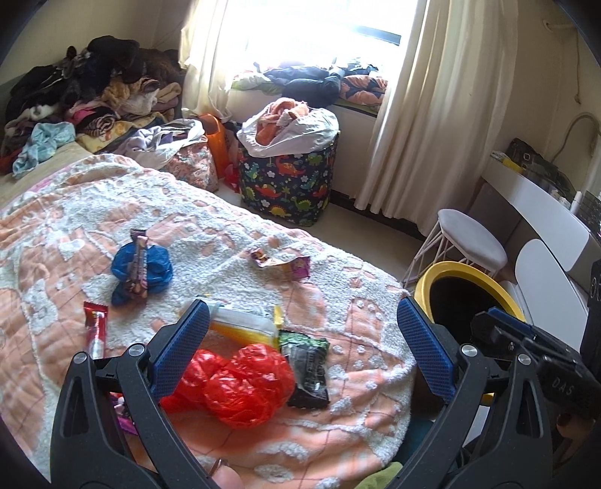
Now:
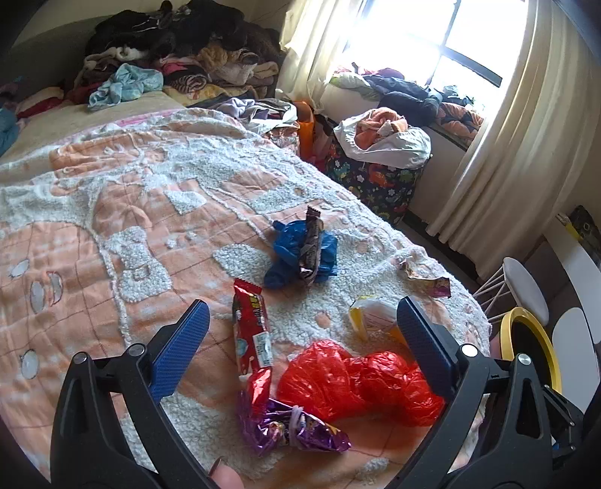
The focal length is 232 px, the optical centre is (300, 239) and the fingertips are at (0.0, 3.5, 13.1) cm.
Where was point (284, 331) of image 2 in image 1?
[121, 339]
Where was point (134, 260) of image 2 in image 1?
[38, 304]
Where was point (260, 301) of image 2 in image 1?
[99, 316]
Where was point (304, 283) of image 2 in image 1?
[136, 296]
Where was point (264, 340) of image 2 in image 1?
[94, 348]
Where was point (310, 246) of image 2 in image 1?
[132, 263]
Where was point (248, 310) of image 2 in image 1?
[93, 325]
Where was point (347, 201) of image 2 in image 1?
[202, 208]
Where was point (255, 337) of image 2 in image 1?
[90, 344]
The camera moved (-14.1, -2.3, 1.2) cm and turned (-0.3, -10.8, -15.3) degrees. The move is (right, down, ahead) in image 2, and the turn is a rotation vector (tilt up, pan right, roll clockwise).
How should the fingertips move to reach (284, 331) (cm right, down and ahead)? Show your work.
In image 1: (121, 339)
Lens distortion: too large to triangulate
Estimated depth ≈ 17.3 cm
Right of the camera ≈ -1.2 cm
Down from the camera ≈ 7.3 cm
Offset = (right, down, depth) - fingertips = (-1.2, 7.3, 17.3) - (0.0, 3.5, 13.1) = (-1.2, 3.8, 4.2) cm
Between the fingers? no
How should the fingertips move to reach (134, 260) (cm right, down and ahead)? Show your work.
In image 1: (38, 304)
Lens distortion: too large to triangulate
Estimated depth ≈ 17.3 cm
Right of the camera ≈ -15.2 cm
Down from the camera ≈ 1.9 cm
Offset = (right, down, depth) - fingertips = (-15.2, 1.9, 17.3) - (0.0, 3.5, 13.1) = (-15.2, -1.6, 4.2) cm
Between the fingers? no
